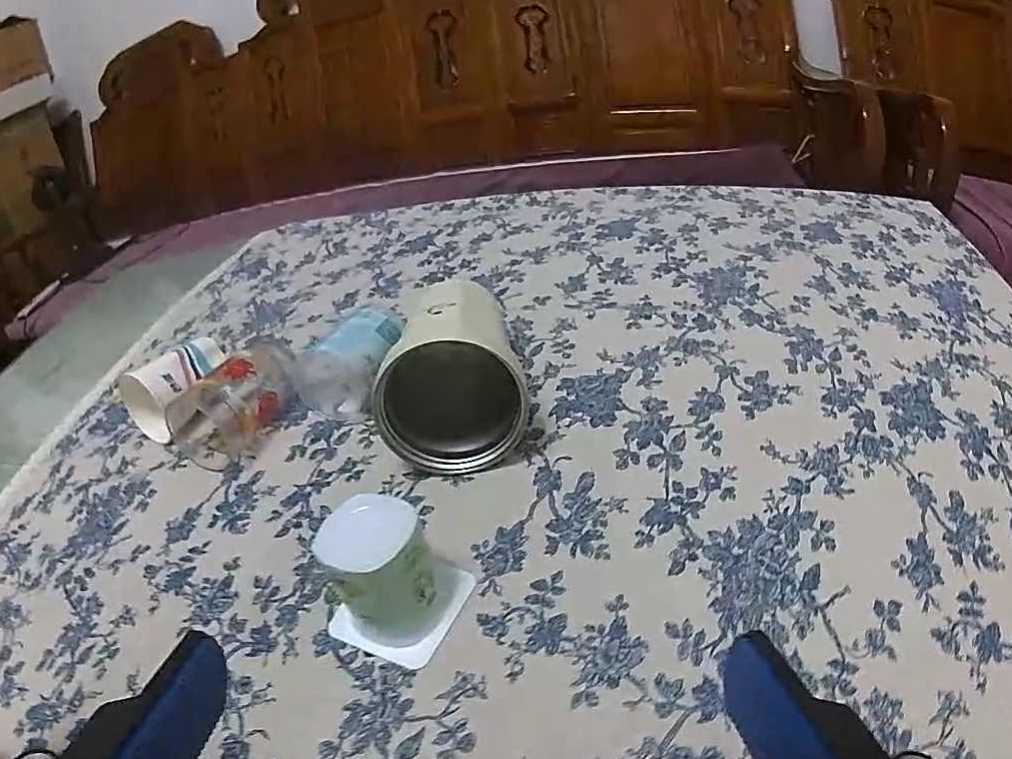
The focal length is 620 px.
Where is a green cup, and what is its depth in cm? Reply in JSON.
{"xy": [375, 559], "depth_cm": 26.3}
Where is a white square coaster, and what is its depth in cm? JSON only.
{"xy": [453, 581], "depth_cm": 32.3}
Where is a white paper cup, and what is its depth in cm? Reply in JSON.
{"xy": [153, 392], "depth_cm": 45.3}
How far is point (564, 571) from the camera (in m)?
0.31
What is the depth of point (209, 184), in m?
1.59
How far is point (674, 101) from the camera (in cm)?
114.6
